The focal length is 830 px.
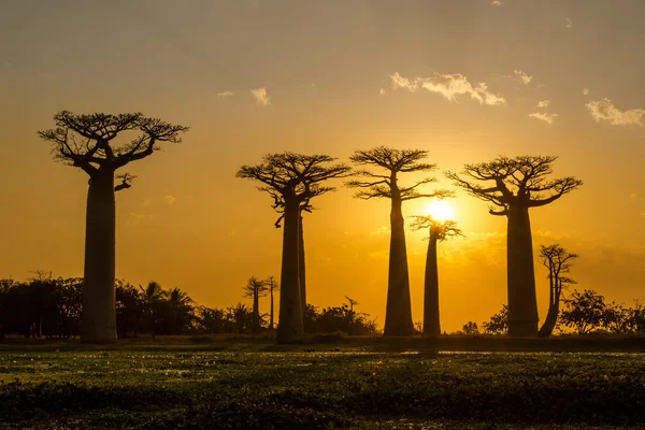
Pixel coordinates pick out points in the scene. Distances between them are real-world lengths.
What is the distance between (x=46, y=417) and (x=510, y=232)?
39318 millimetres

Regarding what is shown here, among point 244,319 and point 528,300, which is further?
point 244,319

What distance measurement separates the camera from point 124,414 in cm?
1656

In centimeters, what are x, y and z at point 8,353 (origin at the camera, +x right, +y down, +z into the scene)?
(-1315, 578, 3491)

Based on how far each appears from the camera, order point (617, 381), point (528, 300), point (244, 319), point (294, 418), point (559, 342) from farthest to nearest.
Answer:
point (244, 319) → point (528, 300) → point (559, 342) → point (617, 381) → point (294, 418)

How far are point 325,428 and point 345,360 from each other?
500 inches

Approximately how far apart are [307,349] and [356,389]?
781 inches

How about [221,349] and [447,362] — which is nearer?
[447,362]

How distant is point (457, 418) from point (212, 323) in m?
60.9

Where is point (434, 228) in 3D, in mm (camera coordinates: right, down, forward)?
(7885, 943, 58594)

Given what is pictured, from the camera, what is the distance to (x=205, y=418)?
1467 centimetres

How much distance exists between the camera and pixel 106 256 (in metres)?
45.5

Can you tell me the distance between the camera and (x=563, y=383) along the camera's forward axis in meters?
18.2

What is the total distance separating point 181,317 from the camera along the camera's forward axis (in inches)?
2670

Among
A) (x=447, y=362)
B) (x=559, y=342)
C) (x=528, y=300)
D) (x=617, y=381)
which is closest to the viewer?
(x=617, y=381)

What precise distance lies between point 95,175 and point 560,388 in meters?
34.6

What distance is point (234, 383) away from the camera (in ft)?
65.4

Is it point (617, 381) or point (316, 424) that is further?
point (617, 381)

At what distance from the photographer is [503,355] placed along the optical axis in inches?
1141

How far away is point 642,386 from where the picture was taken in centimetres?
1759

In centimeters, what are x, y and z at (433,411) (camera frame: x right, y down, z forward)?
(228, 402, 1711)

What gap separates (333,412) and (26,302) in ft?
154

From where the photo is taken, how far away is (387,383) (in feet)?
62.7
